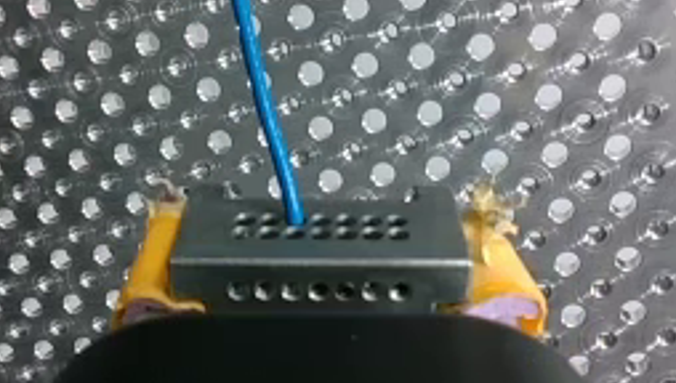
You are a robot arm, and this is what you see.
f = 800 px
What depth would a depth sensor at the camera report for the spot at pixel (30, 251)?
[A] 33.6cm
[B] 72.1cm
A

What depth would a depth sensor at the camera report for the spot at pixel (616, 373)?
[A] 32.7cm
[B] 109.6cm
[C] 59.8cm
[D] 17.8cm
A

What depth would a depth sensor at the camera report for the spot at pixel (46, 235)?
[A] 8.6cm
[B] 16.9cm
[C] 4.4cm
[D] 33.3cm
D

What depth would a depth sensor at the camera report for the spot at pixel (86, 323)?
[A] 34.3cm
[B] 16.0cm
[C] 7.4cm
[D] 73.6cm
A

